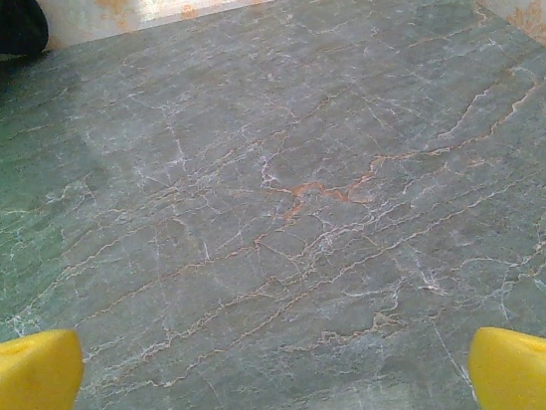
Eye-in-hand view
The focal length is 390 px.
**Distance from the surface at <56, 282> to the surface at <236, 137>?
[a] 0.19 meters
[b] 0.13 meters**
b

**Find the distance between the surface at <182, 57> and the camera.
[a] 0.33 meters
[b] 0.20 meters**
a

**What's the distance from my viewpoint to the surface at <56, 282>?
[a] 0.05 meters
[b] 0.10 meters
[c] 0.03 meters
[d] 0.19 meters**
d

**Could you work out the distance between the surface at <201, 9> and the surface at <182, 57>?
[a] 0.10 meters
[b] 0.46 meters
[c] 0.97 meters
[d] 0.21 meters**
a

